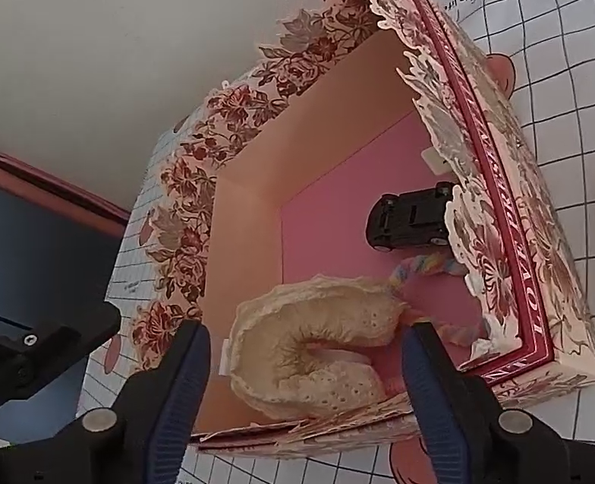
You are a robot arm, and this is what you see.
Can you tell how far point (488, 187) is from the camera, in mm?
Around 156 mm.

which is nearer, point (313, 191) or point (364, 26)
Point (364, 26).

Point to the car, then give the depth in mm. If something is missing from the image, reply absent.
(410, 216), 269 mm

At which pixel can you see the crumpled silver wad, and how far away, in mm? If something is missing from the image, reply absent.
absent

